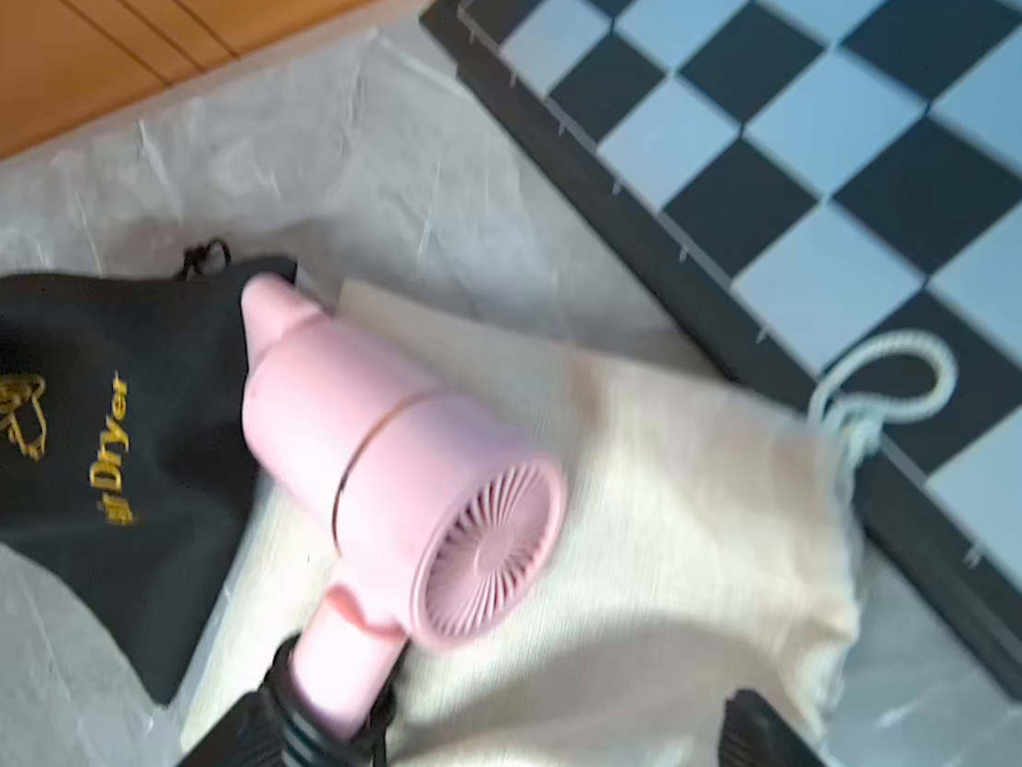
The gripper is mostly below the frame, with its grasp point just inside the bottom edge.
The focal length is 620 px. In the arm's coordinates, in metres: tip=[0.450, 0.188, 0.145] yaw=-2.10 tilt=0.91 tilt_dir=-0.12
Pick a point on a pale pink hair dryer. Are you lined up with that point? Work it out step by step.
Pale pink hair dryer: pixel (434, 493)
Spot straight below the gripper: (672, 669)
Gap right in the picture ≈ -0.047 m
Gap up in the picture ≈ 0.044 m
Picture right, in the arm's axes = (cos(yaw), sin(yaw)) = (cos(-2.10), sin(-2.10)) = (-0.505, -0.863)
Picture up, in the arm's axes = (-sin(yaw), cos(yaw)) = (0.863, -0.505)
Move = gap right × picture right + gap up × picture up = -0.047 × (-0.505, -0.863) + 0.044 × (0.863, -0.505) = (0.062, 0.018) m
Target = tip + move = (0.450, 0.188) + (0.062, 0.018) = (0.512, 0.206) m
Distance to move = √(0.062² + 0.018²) = 0.065 m
Lined up (within 0.02 m)? 0.065 ≥ 0.02, so no
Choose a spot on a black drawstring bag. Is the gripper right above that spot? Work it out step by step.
Black drawstring bag: pixel (76, 381)
Spot straight below the gripper: (672, 669)
Gap right in the picture ≈ -0.234 m
Gap up in the picture ≈ 0.102 m
Picture right, in the arm's axes = (cos(yaw), sin(yaw)) = (cos(-2.10), sin(-2.10)) = (-0.505, -0.863)
Picture up, in the arm's axes = (-sin(yaw), cos(yaw)) = (0.863, -0.505)
Move = gap right × picture right + gap up × picture up = -0.234 × (-0.505, -0.863) + 0.102 × (0.863, -0.505) = (0.206, 0.150) m
Target = tip + move = (0.450, 0.188) + (0.206, 0.150) = (0.656, 0.338) m
Distance to move = √(0.206² + 0.150²) = 0.255 m
Lined up (within 0.02 m)? 0.255 ≥ 0.02, so no
